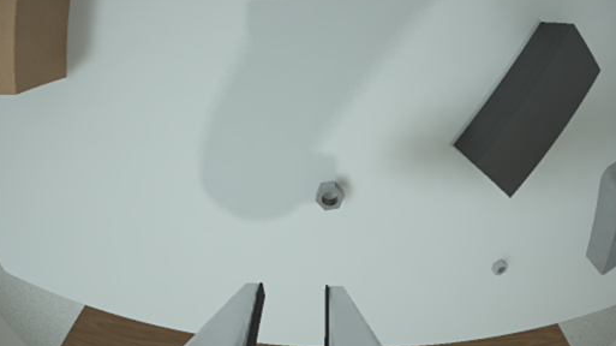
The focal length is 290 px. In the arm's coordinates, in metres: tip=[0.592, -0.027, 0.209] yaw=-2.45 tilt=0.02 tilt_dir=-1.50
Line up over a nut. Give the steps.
Nut: at (329, 202)
Where the gripper would land: (305, 179)
Offset right in the image ≈ 0.019 m
Offset up in the image ≈ -0.017 m
Image right, in the arm's axes = (cos(yaw), sin(yaw)) = (cos(-2.45), sin(-2.45)) = (-0.770, -0.638)
Image up, in the arm's axes = (-sin(yaw), cos(yaw)) = (0.638, -0.770)
Move = offset right × image right + offset up × image up = 0.019 × (-0.770, -0.638) + (-0.017) × (0.638, -0.770) = (-0.025, 0.001) m
Target = tip + move = (0.592, -0.027) + (-0.025, 0.001) = (0.567, -0.026) m
Distance to move = √((-0.025)² + 0.001²) = 0.025 m
Lined up to begin with (within 0.02 m)? 0.025 ≥ 0.02, so no
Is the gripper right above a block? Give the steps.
Block: at (530, 106)
Where the gripper would land: (305, 179)
Offset right in the image ≈ 0.148 m
Offset up in the image ≈ 0.077 m
Image right, in the arm's axes = (cos(yaw), sin(yaw)) = (cos(-2.45), sin(-2.45)) = (-0.770, -0.638)
Image up, in the arm's axes = (-sin(yaw), cos(yaw)) = (0.638, -0.770)
Move = offset right × image right + offset up × image up = 0.148 × (-0.770, -0.638) + 0.077 × (0.638, -0.770) = (-0.065, -0.154) m
Target = tip + move = (0.592, -0.027) + (-0.065, -0.154) = (0.527, -0.181) m
Distance to move = √((-0.065)² + (-0.154)²) = 0.167 m
Lined up (within 0.02 m)? 0.167 ≥ 0.02, so no
